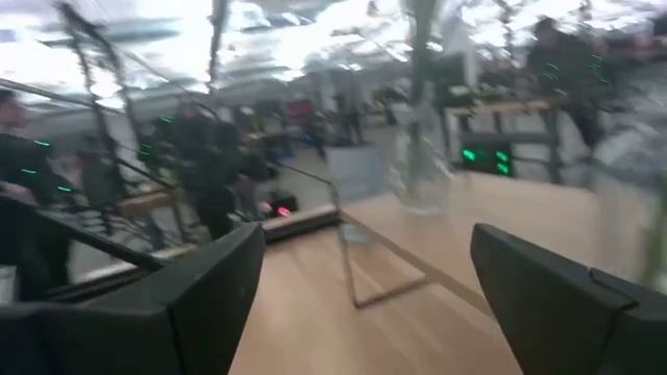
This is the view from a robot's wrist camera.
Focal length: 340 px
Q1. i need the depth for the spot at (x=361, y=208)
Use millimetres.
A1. 401 millimetres or so.

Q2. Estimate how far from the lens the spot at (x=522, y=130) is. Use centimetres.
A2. It's roughly 344.5 centimetres from the lens.

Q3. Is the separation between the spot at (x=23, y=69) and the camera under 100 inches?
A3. No.

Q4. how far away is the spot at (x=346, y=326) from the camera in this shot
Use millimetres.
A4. Roughly 424 millimetres from the viewpoint.

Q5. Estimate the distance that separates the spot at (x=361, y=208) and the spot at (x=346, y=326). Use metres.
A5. They're about 0.154 metres apart.

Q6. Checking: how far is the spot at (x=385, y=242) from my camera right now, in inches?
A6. It's roughly 11.9 inches from the lens.

